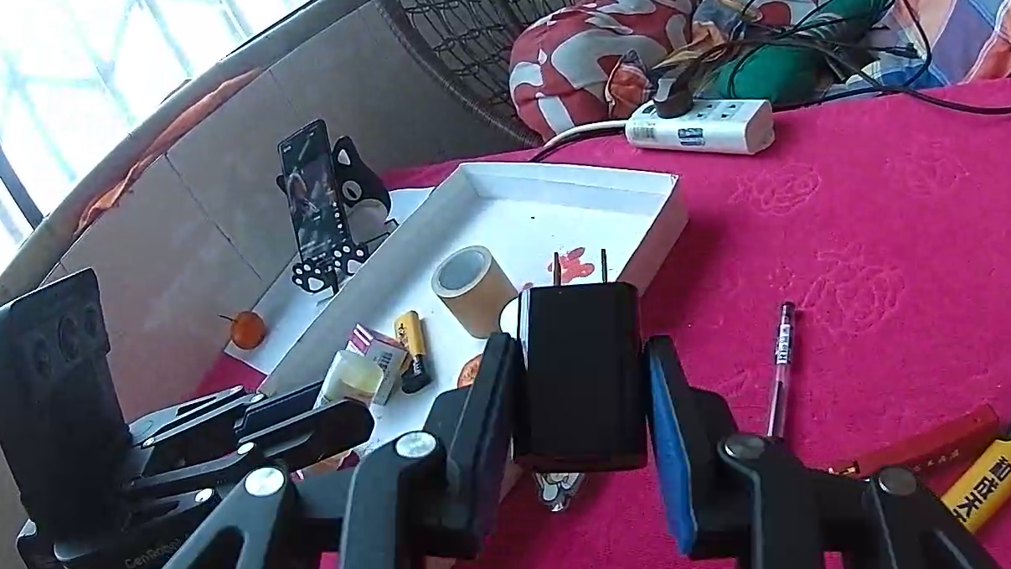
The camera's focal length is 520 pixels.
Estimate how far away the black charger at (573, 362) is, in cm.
11.6
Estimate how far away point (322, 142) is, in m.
0.51
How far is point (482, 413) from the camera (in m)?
0.09
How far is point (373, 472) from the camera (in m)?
0.07
